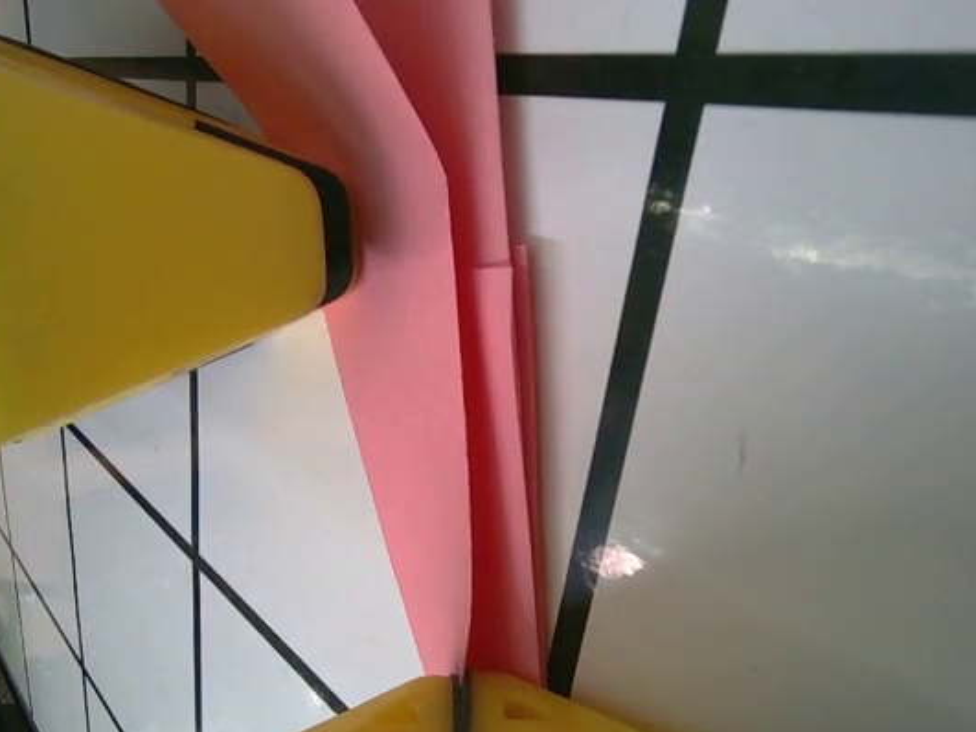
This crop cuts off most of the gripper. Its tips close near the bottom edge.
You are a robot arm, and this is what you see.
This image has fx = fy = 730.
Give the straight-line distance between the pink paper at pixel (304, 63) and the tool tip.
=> 3.2 in
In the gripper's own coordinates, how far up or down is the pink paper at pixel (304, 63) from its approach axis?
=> up by 3.0 in
